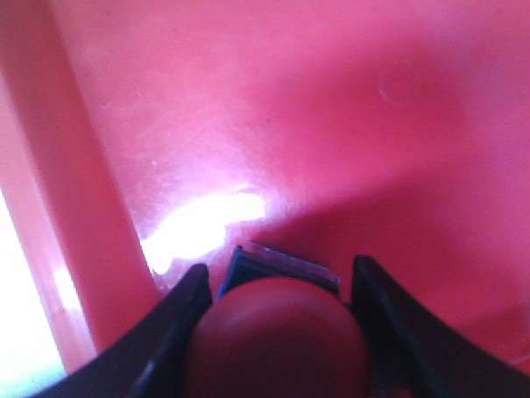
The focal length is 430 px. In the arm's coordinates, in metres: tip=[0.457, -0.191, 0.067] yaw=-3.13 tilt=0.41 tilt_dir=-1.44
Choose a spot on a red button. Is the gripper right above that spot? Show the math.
Red button: pixel (279, 336)
Where the gripper would land: (288, 296)
Gap right in the picture ≈ 0.000 m
Gap up in the picture ≈ 0.000 m
Picture right, in the arm's axes = (cos(yaw), sin(yaw)) = (cos(-3.13), sin(-3.13)) = (-1.000, -0.012)
Picture up, in the arm's axes = (-sin(yaw), cos(yaw)) = (0.012, -1.000)
Move = gap right × picture right + gap up × picture up = 0.000 × (-1.000, -0.012) + 0.000 × (0.012, -1.000) = (0.000, 0.000) m
Goal = tip + move = (0.457, -0.191) + (0.000, 0.000) = (0.457, -0.191) m
Distance to move = √(0.000² + 0.000²) = 0.000 m
Lined up (within 0.02 m)? 0.000 < 0.02, so yes
